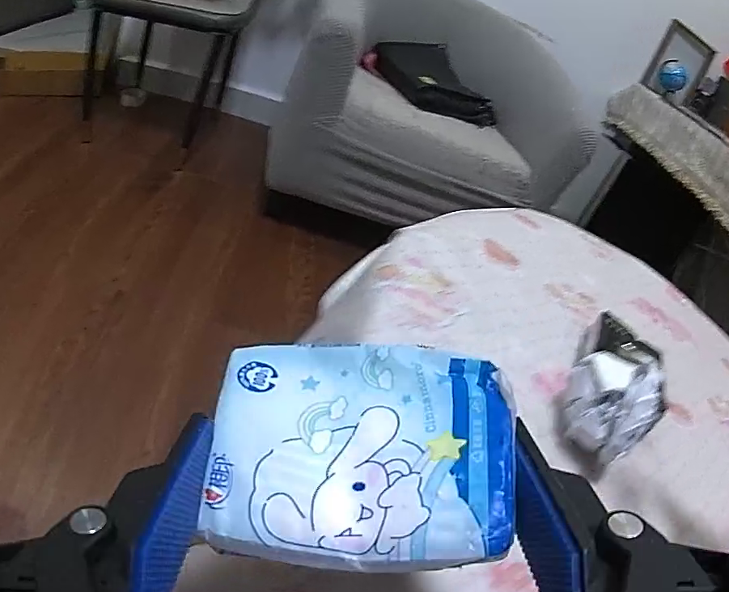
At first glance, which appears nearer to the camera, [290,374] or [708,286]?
[290,374]

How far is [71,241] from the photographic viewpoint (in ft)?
2.94

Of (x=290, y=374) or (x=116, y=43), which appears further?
(x=116, y=43)

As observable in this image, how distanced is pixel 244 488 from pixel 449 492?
4.6 centimetres

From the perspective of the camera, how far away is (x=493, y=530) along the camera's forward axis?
0.299 feet

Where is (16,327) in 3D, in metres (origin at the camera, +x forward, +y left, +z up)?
(0.699, 0.594, -0.055)

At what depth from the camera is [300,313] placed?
1000 mm

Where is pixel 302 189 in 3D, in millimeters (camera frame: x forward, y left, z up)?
(1118, 142, 244)

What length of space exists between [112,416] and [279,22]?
1295 millimetres

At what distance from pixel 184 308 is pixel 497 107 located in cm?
96.3

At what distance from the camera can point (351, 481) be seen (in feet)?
0.33

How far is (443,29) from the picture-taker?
4.340 feet

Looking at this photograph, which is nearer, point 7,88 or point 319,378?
point 319,378

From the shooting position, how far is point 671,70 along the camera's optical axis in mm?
1360

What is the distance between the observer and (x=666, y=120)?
50.40 inches

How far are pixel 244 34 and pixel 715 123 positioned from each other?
167.0 cm

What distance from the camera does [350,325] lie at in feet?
0.81
